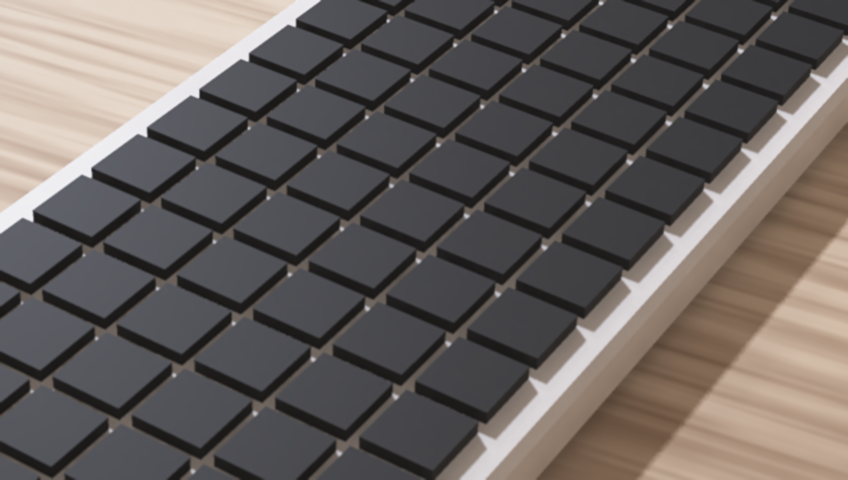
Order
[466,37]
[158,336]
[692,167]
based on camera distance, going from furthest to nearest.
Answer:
[466,37]
[692,167]
[158,336]

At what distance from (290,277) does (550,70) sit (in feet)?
0.323

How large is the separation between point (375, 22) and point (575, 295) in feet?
0.369

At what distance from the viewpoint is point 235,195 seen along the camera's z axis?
1.443ft

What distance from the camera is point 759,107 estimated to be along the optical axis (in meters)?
0.474

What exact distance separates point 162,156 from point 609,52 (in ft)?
0.367

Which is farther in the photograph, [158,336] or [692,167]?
[692,167]

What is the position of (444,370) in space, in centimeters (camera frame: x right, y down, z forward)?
(0.4, 2.5, 39.7)

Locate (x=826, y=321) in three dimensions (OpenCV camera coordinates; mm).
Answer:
(85, 17, 440)

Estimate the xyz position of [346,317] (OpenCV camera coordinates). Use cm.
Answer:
(-1.5, 1.5, 41.0)

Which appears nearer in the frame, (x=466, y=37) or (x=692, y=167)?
(x=692, y=167)

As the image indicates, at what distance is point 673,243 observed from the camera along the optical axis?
43.7 centimetres

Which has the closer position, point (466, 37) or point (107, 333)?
point (107, 333)

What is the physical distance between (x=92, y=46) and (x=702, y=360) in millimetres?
181

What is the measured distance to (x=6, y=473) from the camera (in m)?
0.370

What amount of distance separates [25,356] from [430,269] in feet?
0.273

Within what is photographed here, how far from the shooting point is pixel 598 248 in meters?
0.430

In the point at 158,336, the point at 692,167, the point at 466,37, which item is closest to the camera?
the point at 158,336

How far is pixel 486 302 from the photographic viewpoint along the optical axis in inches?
16.48

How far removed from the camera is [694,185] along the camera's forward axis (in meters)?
0.449

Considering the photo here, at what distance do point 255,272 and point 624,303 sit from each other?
0.075 meters

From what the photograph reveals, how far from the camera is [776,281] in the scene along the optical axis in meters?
0.450

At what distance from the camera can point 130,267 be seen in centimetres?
41.9
